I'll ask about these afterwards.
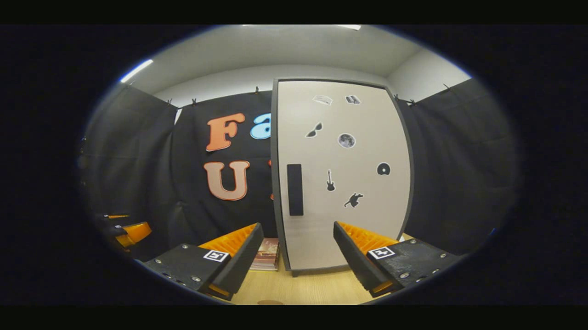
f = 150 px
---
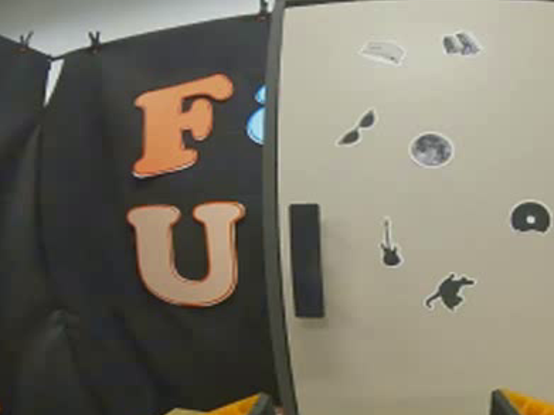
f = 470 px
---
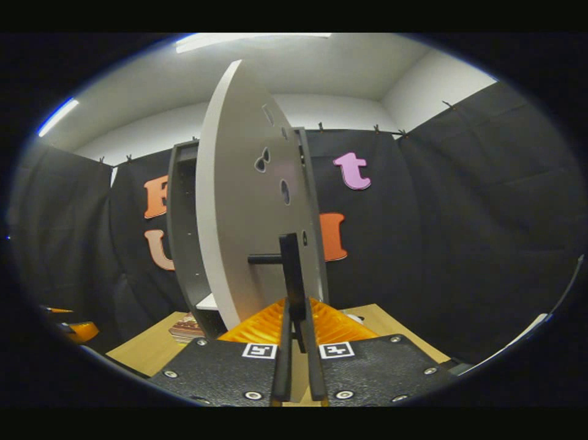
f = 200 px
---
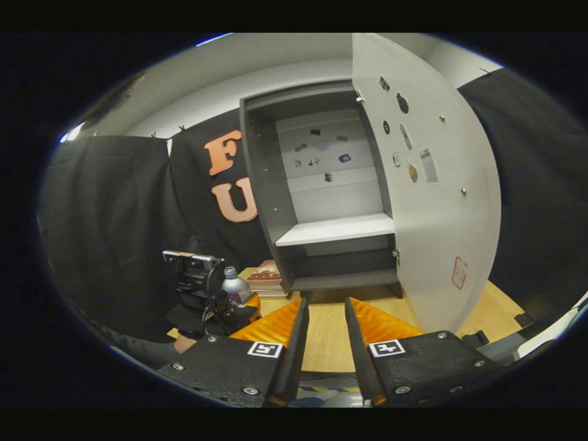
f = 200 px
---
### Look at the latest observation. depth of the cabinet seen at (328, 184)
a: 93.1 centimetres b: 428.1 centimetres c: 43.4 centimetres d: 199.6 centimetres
a

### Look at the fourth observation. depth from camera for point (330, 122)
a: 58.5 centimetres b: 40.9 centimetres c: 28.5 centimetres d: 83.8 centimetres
d

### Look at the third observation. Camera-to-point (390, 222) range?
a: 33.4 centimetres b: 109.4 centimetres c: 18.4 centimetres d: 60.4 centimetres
b

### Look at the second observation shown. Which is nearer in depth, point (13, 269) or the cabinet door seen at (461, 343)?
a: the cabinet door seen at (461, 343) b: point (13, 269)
a

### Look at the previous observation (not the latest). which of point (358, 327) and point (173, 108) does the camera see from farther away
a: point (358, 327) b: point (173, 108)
b

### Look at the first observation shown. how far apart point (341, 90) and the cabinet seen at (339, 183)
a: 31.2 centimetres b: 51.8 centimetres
a

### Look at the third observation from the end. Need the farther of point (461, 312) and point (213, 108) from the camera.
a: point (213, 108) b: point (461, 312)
a

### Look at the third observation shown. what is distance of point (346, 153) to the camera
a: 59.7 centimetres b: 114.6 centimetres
b

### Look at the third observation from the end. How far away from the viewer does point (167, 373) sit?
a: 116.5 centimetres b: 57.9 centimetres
a

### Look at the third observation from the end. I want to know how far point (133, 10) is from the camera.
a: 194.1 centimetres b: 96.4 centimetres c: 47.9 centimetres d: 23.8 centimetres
a

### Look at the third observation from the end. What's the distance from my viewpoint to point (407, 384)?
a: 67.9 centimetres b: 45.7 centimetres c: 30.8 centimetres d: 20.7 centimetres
b

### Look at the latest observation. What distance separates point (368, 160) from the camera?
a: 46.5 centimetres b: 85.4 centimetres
b

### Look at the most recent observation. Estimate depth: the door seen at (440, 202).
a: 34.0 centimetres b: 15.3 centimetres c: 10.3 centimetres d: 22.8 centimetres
d

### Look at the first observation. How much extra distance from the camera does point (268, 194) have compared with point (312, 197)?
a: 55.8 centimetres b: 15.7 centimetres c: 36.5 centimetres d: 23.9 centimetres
a

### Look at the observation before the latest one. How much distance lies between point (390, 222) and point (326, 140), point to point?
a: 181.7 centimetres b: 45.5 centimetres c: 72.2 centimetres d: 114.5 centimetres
c

